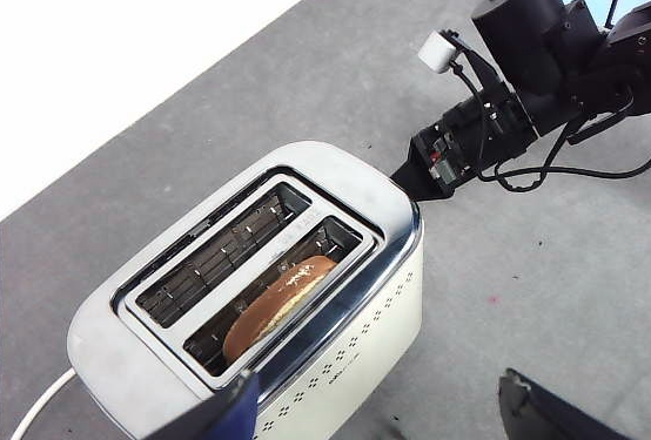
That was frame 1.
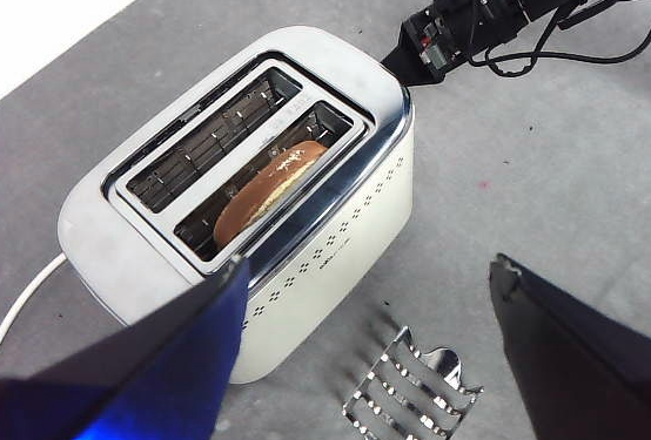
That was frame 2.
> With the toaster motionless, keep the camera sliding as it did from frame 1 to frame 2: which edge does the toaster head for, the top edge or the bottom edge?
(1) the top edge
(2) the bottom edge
1
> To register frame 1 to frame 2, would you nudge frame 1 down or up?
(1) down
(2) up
2
